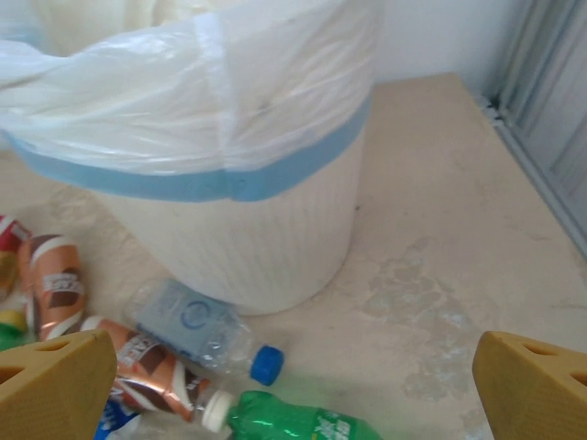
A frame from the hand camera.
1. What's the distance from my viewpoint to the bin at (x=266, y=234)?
About 25.5cm.
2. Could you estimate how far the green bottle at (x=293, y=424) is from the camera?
About 27.1cm.
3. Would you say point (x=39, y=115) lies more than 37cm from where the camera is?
Nope.
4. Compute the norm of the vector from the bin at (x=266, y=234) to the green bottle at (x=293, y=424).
About 14.7cm.
